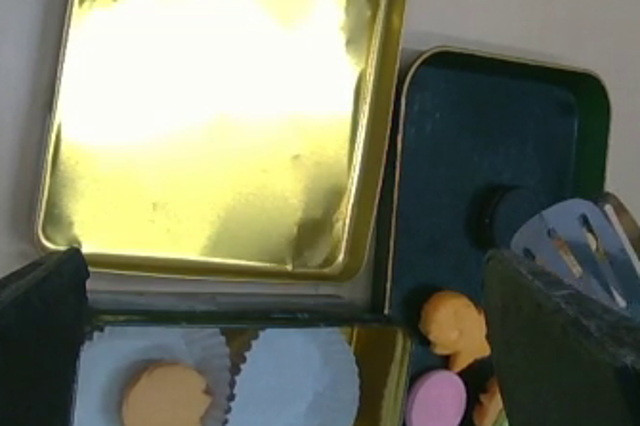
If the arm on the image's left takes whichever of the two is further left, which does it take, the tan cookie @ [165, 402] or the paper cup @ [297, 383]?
the tan cookie
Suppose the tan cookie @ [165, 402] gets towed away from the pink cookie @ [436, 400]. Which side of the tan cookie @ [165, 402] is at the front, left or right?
left
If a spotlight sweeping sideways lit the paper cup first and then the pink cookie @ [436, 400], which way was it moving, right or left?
right
